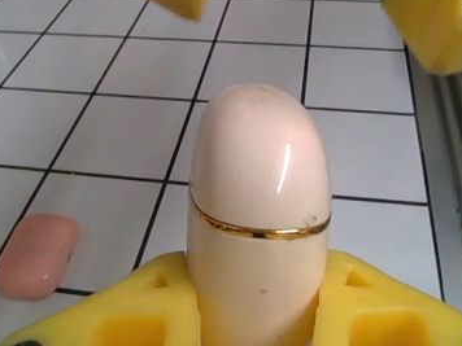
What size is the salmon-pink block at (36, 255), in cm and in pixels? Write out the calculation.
Actual span ≈ 5.7 cm
Endpoints: (17, 298), (54, 215)
Span in pixels = sqrt((54 - 17)^2 + (298 - 215)^2) = 91 px
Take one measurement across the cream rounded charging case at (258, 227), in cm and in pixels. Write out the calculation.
Actual span ≈ 2.1 cm
Endpoints: (188, 224), (326, 231)
Span in pixels = sqrt((326 - 188)^2 + (231 - 224)^2) = 138 px
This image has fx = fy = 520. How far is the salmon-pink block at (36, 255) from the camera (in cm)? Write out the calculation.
Depth = focal length * actual span / span in pixels = 520 * 5.7 / 91 = 32.6 cm
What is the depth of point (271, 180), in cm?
7.2
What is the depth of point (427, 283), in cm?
32.6
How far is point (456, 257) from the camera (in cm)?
33.9
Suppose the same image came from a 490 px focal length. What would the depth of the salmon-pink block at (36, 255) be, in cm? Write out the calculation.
Depth = focal length * actual span / span in pixels = 490 * 5.7 / 91 = 30.7 cm
